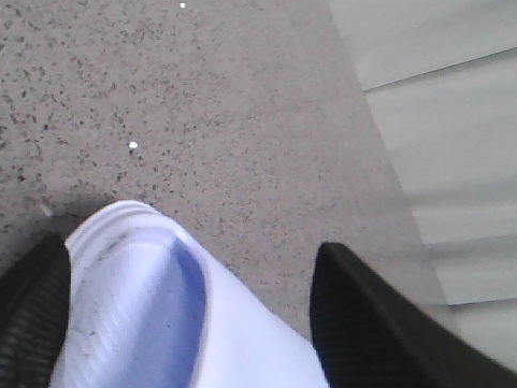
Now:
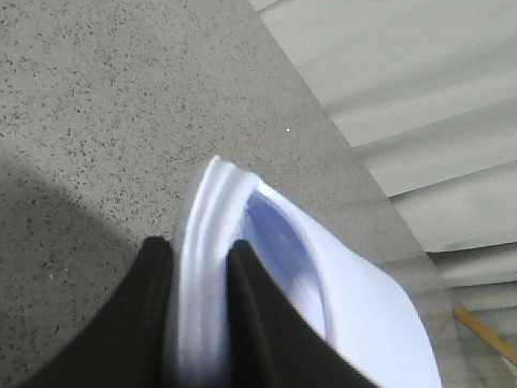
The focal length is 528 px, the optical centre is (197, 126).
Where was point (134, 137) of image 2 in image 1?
[281, 172]
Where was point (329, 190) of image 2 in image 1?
[409, 280]
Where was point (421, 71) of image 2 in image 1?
[511, 178]
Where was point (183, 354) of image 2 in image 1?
moved
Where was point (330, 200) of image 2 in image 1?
[409, 290]
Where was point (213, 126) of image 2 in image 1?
[331, 184]
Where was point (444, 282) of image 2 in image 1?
out of view
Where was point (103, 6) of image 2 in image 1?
[268, 51]
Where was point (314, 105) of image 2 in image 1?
[399, 193]
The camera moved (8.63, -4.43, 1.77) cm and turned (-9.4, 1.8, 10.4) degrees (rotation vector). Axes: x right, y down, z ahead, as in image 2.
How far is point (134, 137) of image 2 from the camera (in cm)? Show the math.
Match in image 1: (281, 172)
Lens distortion: small
Corrected for the turn = (281, 172) rotated by (9.4, -1.8, -10.4) degrees = (263, 71)
Shift in x = 263 − 134 = 129 px
Pixels from centre = 263 − 197 = 66 px
Depth = (focal length × move right − pixels from centre × move ahead) / shift = (528 × 8.63 − 66 × 1.77) / 129 = (4556.64 − 116.82) / 129 = 4439.82 / 129 = 34.4 cm
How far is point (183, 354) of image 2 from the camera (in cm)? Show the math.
Match in image 1: it moved, so can't triangulate
Depth by eye ≈ 9.3 cm
